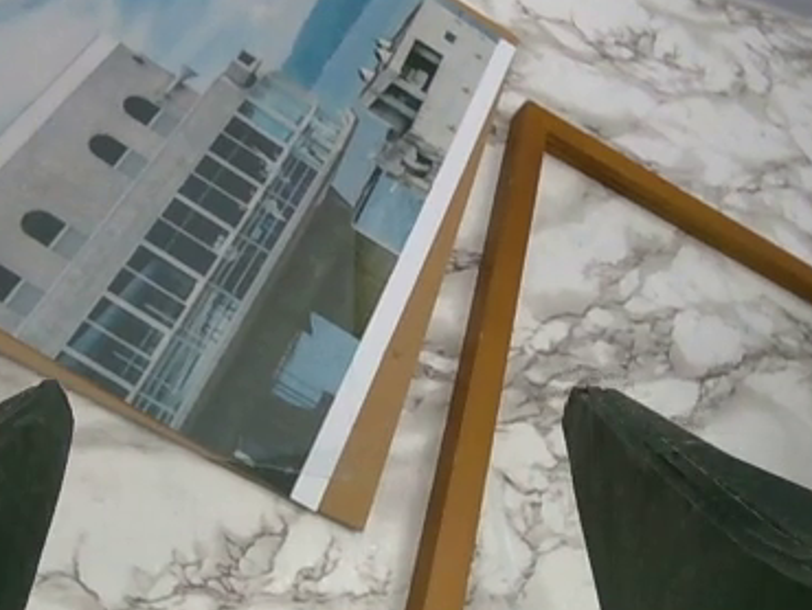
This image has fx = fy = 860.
The brown backing board at [382, 424] is located 0.296 meters from the end effector's fingertips.
